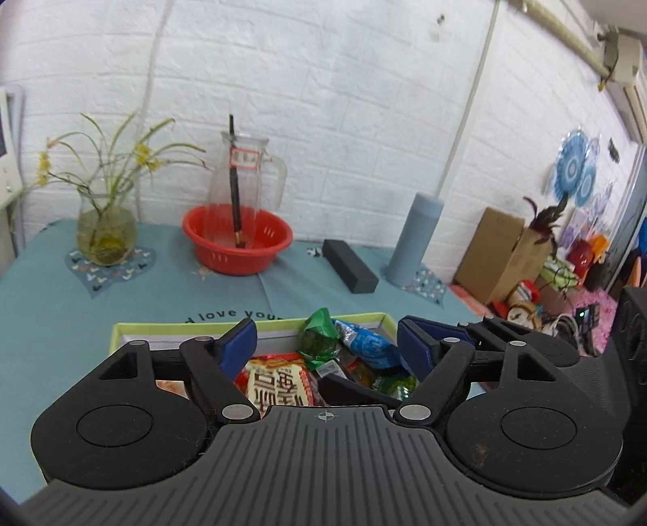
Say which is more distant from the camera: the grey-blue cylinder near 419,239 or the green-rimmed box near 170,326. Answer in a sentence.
Of the grey-blue cylinder near 419,239 and the green-rimmed box near 170,326, the more remote from the camera is the grey-blue cylinder.

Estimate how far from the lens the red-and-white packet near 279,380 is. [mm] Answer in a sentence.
The z-distance from the camera to the red-and-white packet near 279,380 is 208 millimeters.

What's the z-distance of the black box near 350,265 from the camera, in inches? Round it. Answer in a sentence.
The estimated depth of the black box near 350,265 from the camera is 22 inches.

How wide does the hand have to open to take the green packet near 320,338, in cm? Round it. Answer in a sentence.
The green packet near 320,338 is approximately 4 centimeters in width.

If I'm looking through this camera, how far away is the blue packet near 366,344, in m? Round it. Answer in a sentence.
The distance between the lens and the blue packet near 366,344 is 0.27 meters.

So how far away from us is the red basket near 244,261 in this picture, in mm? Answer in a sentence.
The distance between the lens and the red basket near 244,261 is 446 millimeters.

